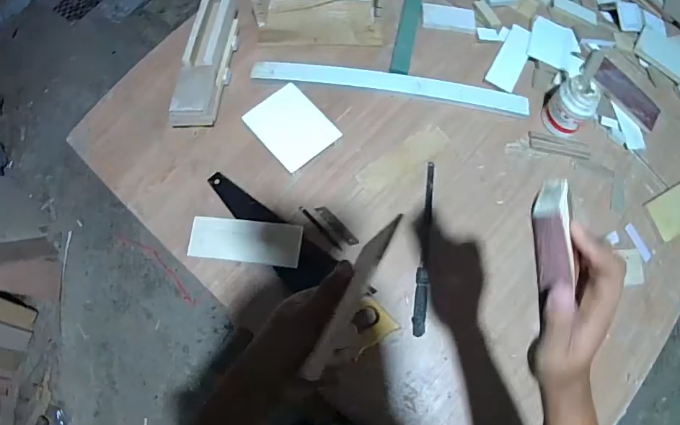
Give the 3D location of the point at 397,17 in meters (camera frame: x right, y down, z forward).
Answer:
(0.122, -0.427, 0.896)

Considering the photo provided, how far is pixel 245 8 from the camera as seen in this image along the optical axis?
35.53 inches

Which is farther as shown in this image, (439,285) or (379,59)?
(379,59)

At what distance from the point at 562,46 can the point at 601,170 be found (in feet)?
0.992

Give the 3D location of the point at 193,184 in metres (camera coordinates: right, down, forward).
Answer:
(-0.265, -0.057, 0.782)

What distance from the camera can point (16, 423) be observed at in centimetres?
124.8

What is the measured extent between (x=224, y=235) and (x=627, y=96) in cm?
92.0

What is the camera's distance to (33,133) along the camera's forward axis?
1677mm

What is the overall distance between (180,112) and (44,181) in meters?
1.278

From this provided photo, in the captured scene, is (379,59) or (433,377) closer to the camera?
(433,377)

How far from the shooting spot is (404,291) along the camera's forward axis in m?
0.723

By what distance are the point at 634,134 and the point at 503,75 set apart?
33.1 cm

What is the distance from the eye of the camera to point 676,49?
2.947 feet

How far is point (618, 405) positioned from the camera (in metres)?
0.665

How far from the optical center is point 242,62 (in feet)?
2.806

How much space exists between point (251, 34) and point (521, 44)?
57.2cm

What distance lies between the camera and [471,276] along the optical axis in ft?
2.439

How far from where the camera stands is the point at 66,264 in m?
1.493

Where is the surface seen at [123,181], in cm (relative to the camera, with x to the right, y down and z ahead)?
(-41.9, -7.3, 79.5)

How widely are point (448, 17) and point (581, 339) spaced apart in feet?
2.653
